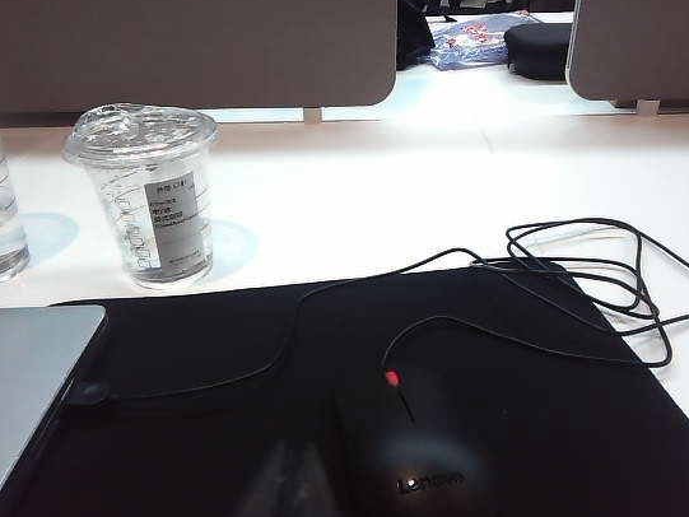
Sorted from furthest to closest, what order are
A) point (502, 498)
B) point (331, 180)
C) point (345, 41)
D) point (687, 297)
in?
point (345, 41) > point (331, 180) > point (687, 297) > point (502, 498)

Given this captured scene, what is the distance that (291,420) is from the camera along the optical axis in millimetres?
293

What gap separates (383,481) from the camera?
0.763 feet

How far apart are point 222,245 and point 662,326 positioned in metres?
0.32

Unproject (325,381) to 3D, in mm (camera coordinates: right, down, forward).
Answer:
(-10, 67, 316)

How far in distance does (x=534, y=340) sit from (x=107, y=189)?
0.27 m

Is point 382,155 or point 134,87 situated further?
point 134,87

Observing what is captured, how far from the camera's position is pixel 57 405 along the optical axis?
290 mm

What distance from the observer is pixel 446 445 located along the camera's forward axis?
0.24 meters

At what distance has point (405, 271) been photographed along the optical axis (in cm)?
41.8

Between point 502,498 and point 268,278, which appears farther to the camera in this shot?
point 268,278

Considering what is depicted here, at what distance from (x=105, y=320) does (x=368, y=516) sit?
0.20m

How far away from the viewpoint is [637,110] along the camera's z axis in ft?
2.29

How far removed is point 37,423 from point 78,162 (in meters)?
0.15

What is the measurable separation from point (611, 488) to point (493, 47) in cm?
79.6

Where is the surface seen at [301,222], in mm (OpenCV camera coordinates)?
(-37, -31, 489)

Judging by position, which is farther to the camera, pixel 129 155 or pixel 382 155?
pixel 382 155

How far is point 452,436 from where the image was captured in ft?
0.81

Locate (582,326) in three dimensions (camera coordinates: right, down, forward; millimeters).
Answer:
(143, 41, 349)

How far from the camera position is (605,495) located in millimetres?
251

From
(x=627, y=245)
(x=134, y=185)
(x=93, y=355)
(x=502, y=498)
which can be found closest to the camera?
(x=502, y=498)

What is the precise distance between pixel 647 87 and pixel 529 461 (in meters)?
0.57

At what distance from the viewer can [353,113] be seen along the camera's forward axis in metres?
0.74
